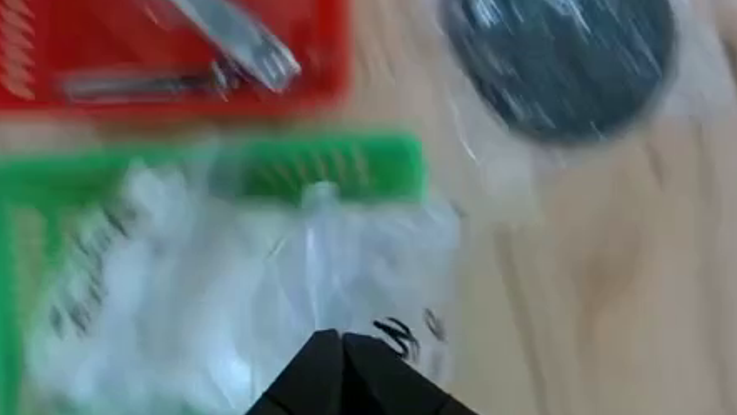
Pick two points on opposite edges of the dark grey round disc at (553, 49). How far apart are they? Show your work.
Actual span ≈ 8.3 cm
Edge pixels: (454, 49), (674, 49)
Span in pixels = 674 - 454 = 220 px
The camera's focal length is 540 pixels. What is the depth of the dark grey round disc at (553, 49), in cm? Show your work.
Distance from the camera = focal length * actual span / span in pixels = 540 * 8.3 / 220 = 20.4 cm
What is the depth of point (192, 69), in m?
0.225
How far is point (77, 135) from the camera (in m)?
0.240
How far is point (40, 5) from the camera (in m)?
0.234
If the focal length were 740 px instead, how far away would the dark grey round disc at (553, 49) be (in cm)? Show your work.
Distance from the camera = focal length * actual span / span in pixels = 740 * 8.3 / 220 = 27.9 cm
